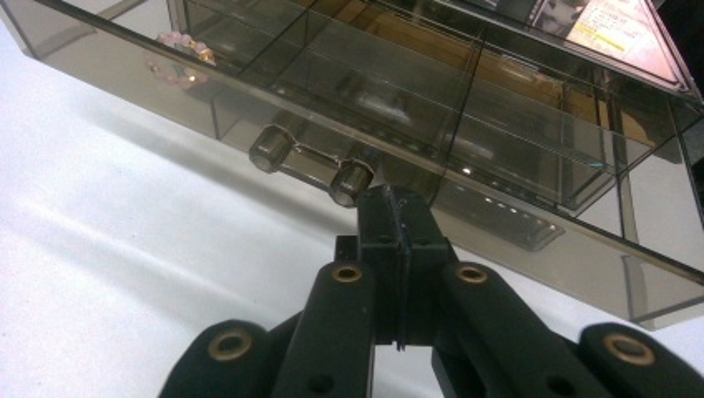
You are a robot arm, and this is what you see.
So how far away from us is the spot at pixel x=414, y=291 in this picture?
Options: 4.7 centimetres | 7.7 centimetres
7.7 centimetres
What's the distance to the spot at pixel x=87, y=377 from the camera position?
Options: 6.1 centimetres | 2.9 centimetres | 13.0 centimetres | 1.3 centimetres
13.0 centimetres
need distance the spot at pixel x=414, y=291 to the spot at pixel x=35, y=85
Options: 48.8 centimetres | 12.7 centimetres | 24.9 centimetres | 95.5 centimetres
24.9 centimetres
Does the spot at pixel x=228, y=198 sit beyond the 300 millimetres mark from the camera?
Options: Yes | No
No
